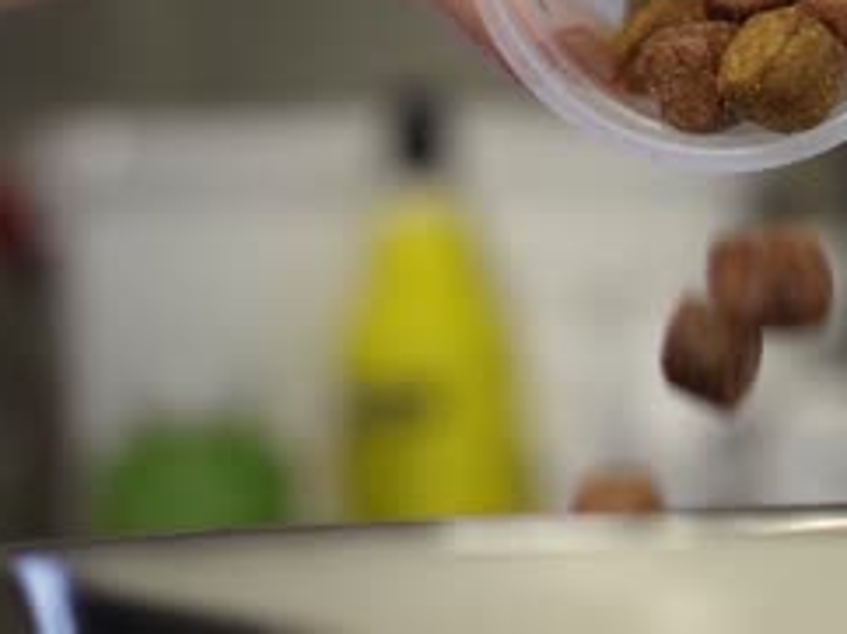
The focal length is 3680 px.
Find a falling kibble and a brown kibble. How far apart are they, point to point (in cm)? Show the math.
Falling kibble: pixel (771, 278), depth ≈ 66.5 cm
Brown kibble: pixel (785, 71), depth ≈ 59.5 cm
Offset in the image plane ≈ 3.6 cm
Depth offset = 66.5 − 59.5 = 7.0 cm
Distance = √(offset in the image plane² + depth offset²) = √(3.6² + 7.0²) = 7.9 cm
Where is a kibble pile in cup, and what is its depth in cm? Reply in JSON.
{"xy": [768, 26], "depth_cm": 60.2}
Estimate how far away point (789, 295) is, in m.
0.66
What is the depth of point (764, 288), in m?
0.66
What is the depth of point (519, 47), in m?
0.60
